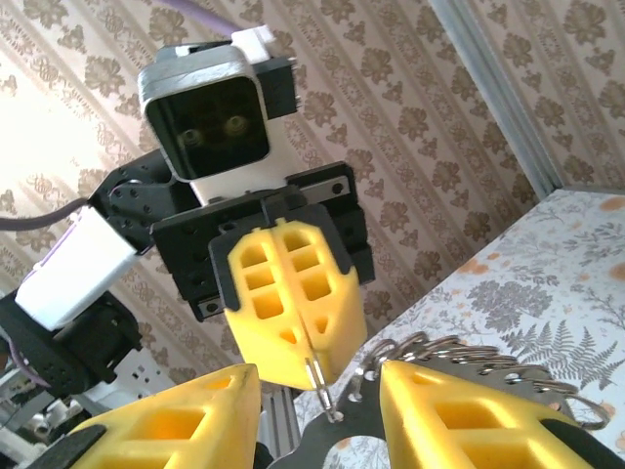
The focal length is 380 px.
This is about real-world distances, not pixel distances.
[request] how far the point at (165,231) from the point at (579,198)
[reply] Approx. 800 mm.
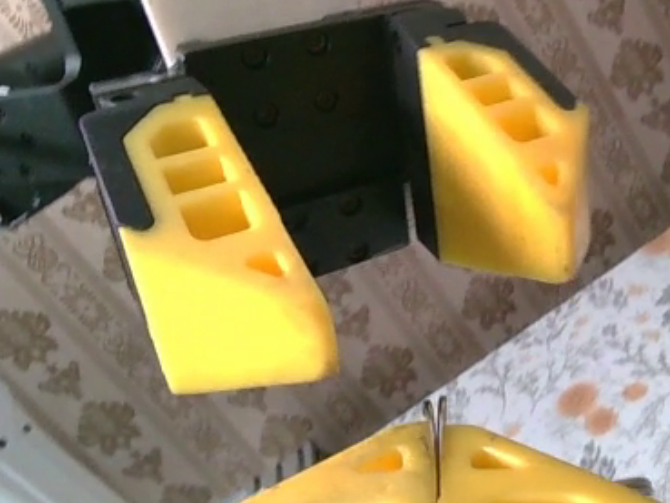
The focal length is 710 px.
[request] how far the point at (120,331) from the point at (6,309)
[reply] Approx. 112 mm.
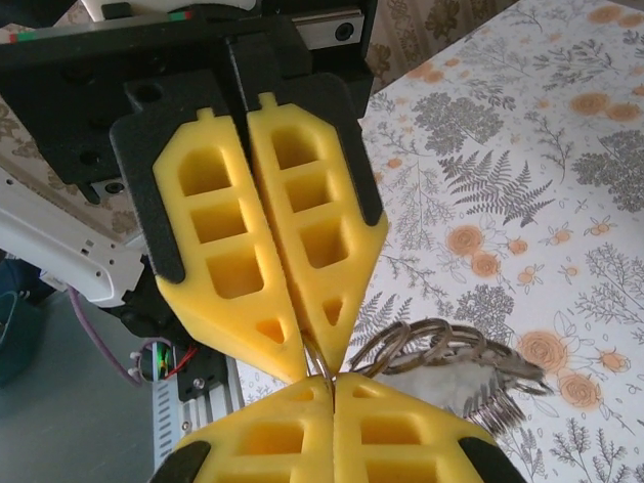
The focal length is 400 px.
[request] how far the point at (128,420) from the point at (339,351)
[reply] Approx. 570 mm.
